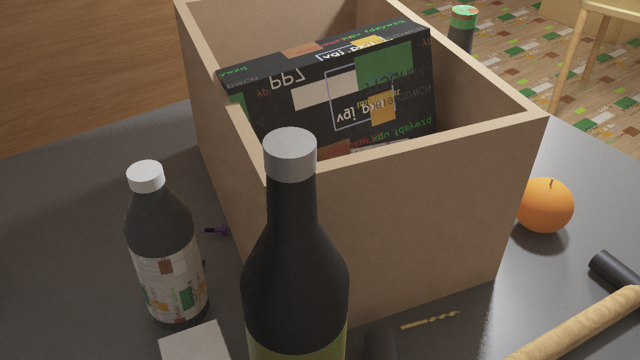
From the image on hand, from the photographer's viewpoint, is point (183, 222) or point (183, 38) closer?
point (183, 222)

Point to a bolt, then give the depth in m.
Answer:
[215, 230], 0.651 m

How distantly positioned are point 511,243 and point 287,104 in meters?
0.337

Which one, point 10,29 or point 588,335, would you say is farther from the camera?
point 10,29

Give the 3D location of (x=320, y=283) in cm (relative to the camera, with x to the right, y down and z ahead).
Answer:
(0.0, 6.6, 33.8)

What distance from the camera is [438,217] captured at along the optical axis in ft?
1.622

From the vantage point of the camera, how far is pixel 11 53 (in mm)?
746

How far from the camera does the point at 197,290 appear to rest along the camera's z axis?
0.533m

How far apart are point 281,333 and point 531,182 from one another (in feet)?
1.381

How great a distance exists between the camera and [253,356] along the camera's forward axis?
1.285 ft

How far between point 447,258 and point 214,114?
0.280 m

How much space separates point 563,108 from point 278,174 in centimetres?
199.7

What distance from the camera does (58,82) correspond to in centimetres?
80.6

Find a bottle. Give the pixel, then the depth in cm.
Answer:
[164, 250], 47.5 cm

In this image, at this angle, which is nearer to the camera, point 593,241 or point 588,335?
point 588,335

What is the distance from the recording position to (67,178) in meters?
0.739

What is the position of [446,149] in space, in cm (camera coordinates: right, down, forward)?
(10.4, -2.5, 44.1)

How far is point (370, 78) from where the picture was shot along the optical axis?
0.516 meters

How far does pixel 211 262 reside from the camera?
2.045 ft
